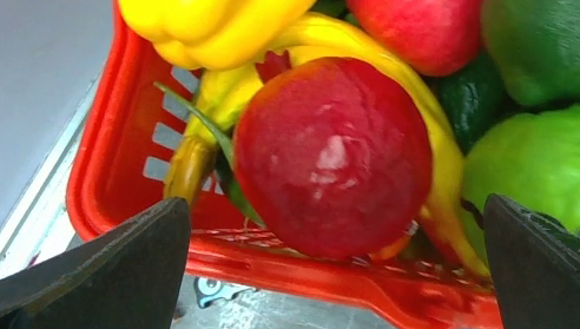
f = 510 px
From this vantage point, how far off is the small dark red fruit seen at column 331, row 156? Measure in meters.
0.162
Please give distance of pixel column 403, row 166 from the small dark red fruit seen at column 331, row 156. Measure in meters.
0.025
Find the distance between pixel column 294, row 28 and the camera. Measure in meters.
0.225
how far apart pixel column 33, row 56 and pixel column 294, row 28
Measure in meters.
0.277
